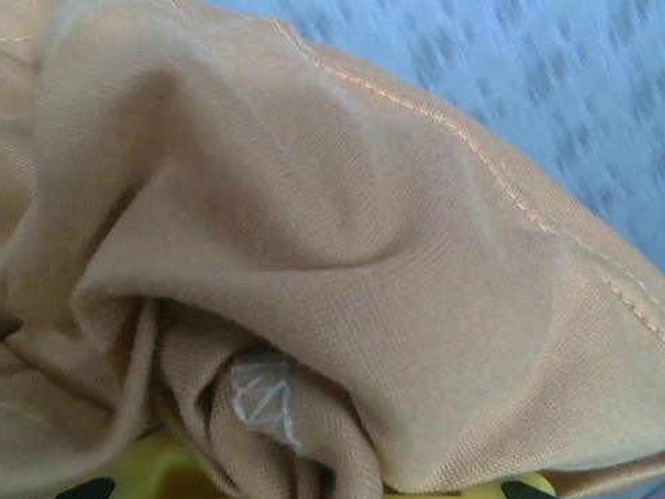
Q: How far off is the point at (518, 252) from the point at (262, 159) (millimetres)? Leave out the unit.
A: 35
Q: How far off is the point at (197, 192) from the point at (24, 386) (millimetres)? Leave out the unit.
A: 50
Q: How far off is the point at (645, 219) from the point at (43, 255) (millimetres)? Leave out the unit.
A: 679
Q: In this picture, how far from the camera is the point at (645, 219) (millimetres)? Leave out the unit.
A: 629
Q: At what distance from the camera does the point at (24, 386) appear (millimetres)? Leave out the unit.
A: 88
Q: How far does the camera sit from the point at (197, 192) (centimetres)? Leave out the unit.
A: 6.9
